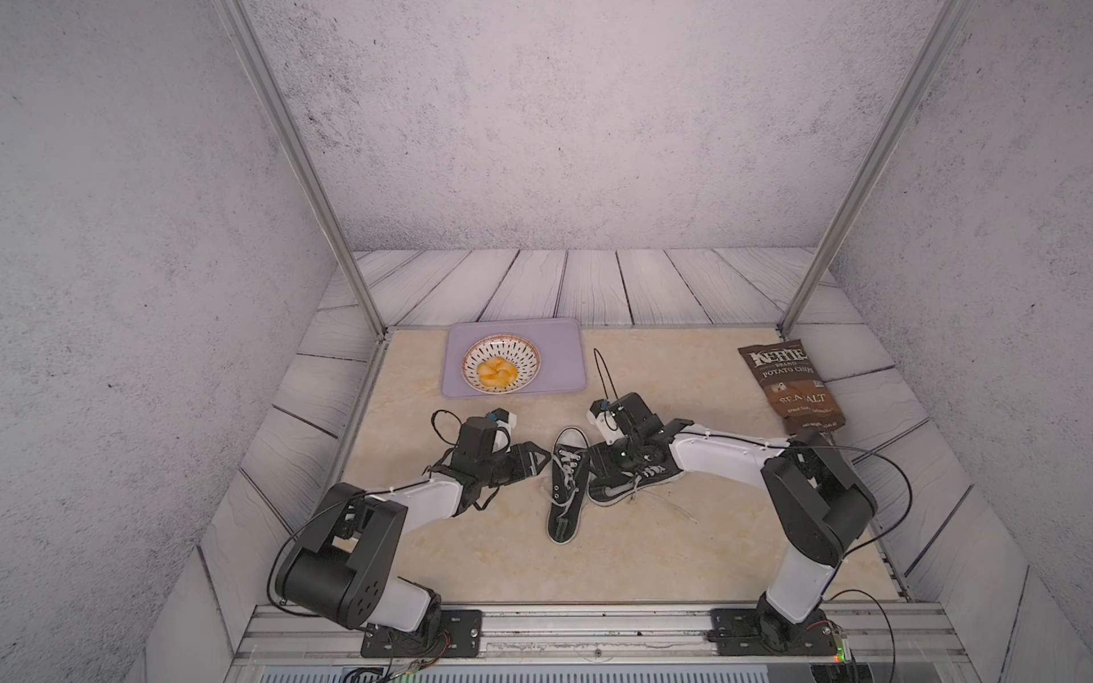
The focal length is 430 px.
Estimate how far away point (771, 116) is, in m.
0.85
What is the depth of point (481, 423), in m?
0.76
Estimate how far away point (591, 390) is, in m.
1.10
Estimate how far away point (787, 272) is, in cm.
113.3
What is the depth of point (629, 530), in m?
0.87
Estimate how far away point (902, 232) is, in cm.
84.9
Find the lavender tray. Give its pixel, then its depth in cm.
(524, 354), 115.2 cm
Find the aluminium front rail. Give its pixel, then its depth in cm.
(919, 644), 73.0 cm
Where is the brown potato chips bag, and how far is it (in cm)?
(806, 408), 102.1 cm
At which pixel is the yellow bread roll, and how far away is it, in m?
(494, 373), 1.082 m
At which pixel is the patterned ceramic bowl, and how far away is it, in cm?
(494, 363), 110.6 cm
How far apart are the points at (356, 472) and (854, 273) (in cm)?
122.2
